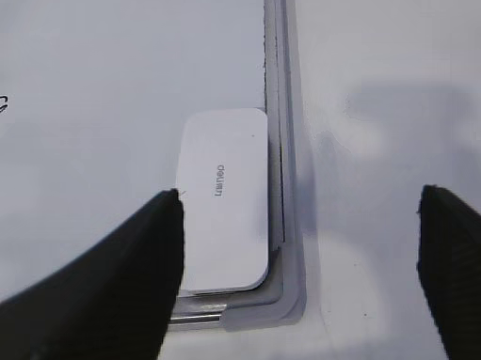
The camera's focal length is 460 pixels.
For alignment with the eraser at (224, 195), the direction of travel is left.
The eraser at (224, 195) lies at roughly 0.297 meters from the camera.
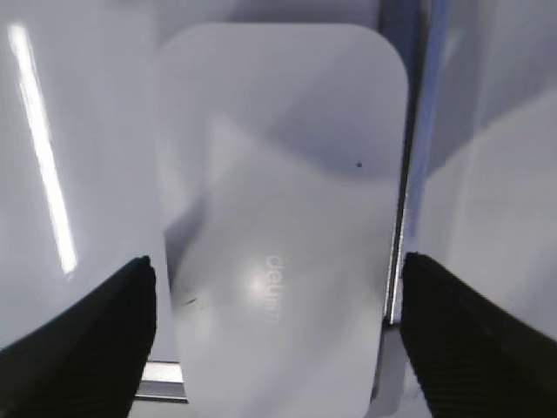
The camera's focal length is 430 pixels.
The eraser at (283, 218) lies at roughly 0.116 meters from the camera.
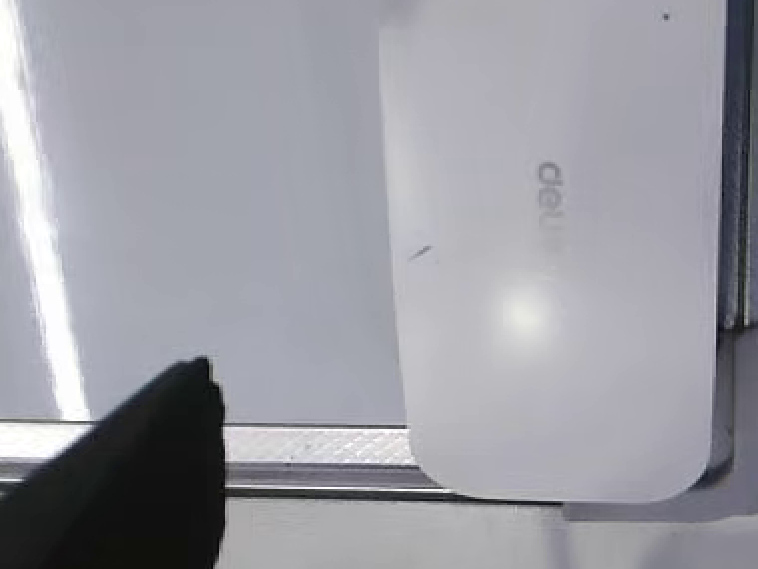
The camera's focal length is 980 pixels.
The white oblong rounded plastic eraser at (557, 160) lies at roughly 0.178 meters from the camera.
